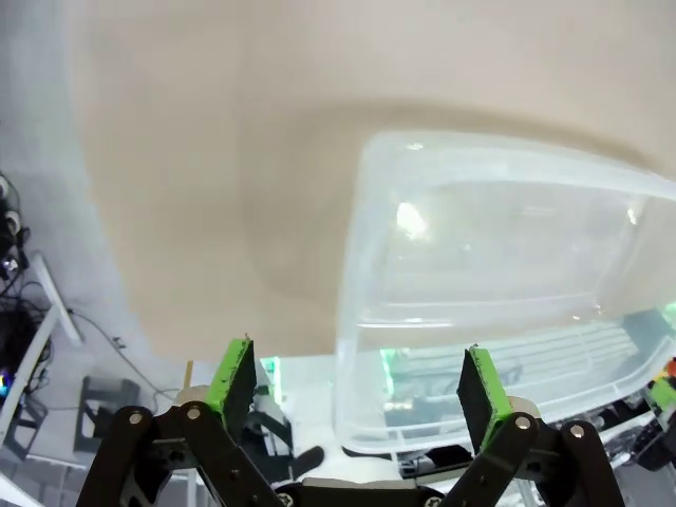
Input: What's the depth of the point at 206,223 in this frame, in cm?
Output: 24.4
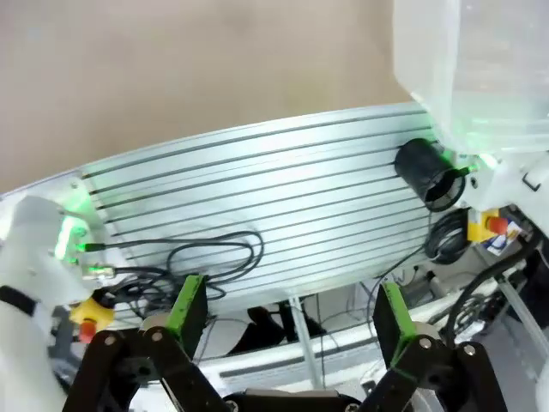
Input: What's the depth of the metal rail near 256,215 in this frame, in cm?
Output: 51.6
